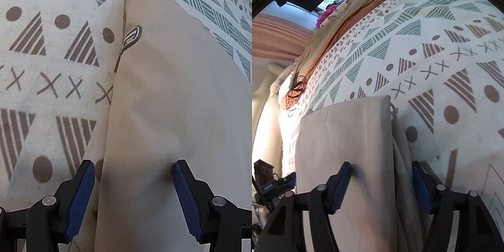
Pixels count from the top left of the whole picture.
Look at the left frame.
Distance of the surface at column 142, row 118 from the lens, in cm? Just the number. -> 12.6
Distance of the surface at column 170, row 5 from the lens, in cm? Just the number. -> 15.9
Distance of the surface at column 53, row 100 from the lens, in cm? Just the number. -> 12.9
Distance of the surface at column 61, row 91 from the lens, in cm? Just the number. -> 13.3
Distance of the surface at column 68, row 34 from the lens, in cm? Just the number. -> 14.2
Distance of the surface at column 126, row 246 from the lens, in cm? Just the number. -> 11.0
